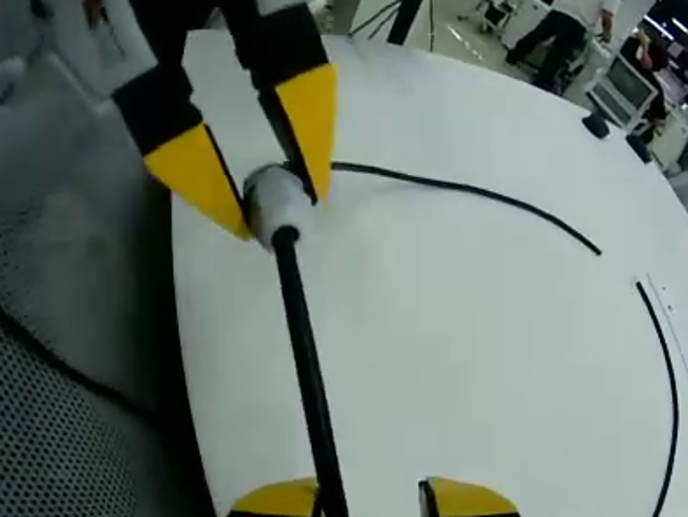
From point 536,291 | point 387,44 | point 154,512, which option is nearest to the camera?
point 154,512

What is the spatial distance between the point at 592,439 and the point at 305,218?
0.947 ft

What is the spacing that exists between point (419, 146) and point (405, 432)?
280mm

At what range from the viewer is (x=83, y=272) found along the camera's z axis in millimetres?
163

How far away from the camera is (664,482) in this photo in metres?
0.21

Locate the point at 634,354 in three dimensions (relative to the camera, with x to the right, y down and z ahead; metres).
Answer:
(0.312, 0.092, 0.298)

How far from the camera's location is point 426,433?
202 millimetres

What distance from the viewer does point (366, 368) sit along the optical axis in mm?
217

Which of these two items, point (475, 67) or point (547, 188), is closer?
point (547, 188)

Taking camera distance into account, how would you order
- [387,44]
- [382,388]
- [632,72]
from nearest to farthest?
[382,388] < [387,44] < [632,72]

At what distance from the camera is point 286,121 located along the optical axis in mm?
115

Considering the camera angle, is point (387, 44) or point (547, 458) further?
point (387, 44)

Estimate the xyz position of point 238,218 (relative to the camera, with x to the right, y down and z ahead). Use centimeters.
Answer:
(-3.7, -1.5, 12.6)

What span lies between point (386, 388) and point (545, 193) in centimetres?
33.0

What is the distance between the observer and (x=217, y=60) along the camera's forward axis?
374mm

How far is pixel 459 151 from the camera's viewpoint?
1.264ft

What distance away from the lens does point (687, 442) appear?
0.25m

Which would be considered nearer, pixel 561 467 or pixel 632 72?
pixel 561 467

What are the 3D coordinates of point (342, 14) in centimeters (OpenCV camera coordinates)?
(-4.9, -147.2, 187.2)

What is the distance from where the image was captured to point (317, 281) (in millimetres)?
244

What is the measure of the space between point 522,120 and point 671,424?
0.48 metres

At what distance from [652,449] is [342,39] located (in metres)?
0.65

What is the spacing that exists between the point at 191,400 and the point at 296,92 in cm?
16.1
